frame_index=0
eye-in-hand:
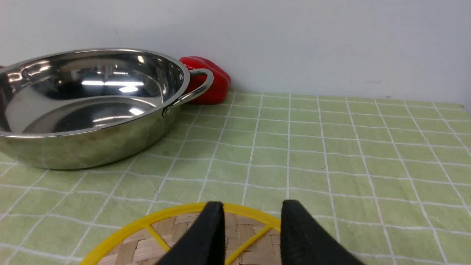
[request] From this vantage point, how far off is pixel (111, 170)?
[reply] Pixel (111, 170) sits 37.4 centimetres from the camera.
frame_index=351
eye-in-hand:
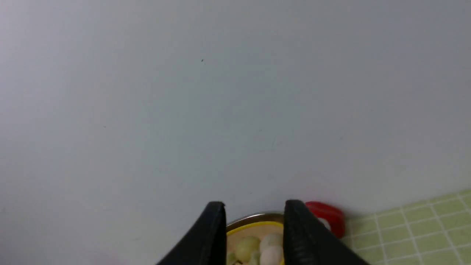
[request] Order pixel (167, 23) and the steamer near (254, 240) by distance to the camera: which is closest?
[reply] Of pixel (167, 23) and the steamer near (254, 240), the one in front from the camera's view is pixel (167, 23).
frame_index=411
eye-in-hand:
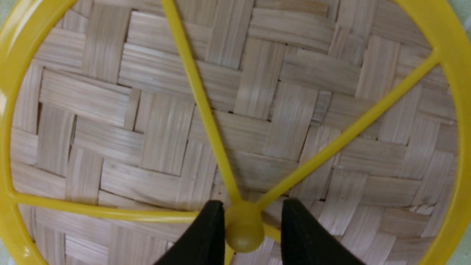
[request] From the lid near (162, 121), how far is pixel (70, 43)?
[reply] In the real scene, the lid near (162, 121) and pixel (70, 43) are separated by 4.1 centimetres, point to point.
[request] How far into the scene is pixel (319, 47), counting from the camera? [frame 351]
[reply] The distance from the camera to pixel (319, 47) is 47.3 centimetres.
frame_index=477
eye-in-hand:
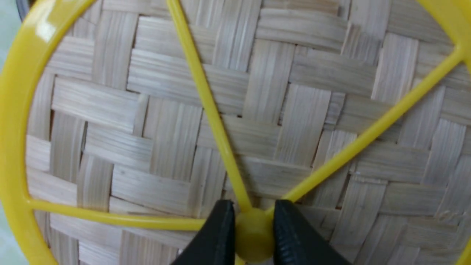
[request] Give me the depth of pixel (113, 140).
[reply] The depth at pixel (113, 140) is 10.7 centimetres.
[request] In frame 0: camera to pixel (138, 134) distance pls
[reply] The distance from the camera to pixel (138, 134) comes out to 36.4 centimetres.
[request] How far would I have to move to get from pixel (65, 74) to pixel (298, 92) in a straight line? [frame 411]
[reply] The distance of pixel (65, 74) from pixel (298, 92) is about 8.4 centimetres.
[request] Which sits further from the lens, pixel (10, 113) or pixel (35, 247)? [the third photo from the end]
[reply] Between pixel (35, 247) and pixel (10, 113), the more distant from the lens is pixel (35, 247).
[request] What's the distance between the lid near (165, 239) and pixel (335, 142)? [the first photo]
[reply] Straight-line distance, the lid near (165, 239) to pixel (335, 142): 24.4 centimetres.
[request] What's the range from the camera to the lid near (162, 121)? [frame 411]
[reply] From the lens, the lid near (162, 121) is about 12.5 centimetres away.
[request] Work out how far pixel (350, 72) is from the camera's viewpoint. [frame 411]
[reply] The distance between the lens and pixel (350, 72) is 12.1 centimetres.
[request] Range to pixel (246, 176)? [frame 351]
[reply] The depth of pixel (246, 176) is 63.1 centimetres.
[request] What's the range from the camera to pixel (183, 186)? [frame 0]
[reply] The distance between the lens and pixel (183, 186) is 35.1 centimetres.
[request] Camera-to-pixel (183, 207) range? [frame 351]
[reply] Pixel (183, 207) appears at a camera distance of 70.4 centimetres.
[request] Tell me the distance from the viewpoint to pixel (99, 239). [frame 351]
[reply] Pixel (99, 239) sits 80.4 centimetres from the camera.
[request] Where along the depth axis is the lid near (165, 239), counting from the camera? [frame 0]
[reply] The distance between the lens and the lid near (165, 239) is 27.2 centimetres.
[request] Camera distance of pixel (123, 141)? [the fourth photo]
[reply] The distance from the camera to pixel (123, 141) is 10.7 centimetres.
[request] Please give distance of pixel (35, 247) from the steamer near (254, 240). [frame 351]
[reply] A string stretched from pixel (35, 247) to the steamer near (254, 240) would measure 62.9 centimetres.
